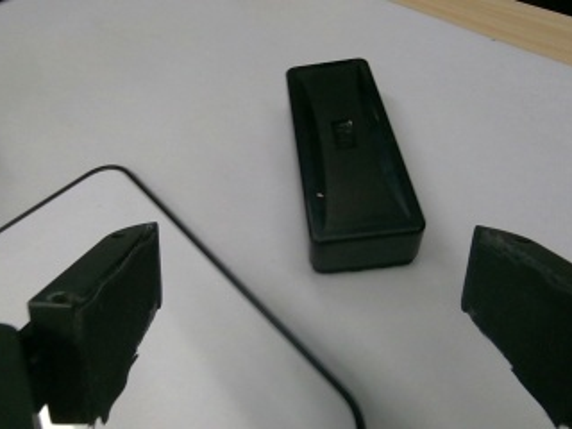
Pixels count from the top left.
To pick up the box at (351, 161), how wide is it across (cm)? 4.7
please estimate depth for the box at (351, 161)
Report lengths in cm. 18.2
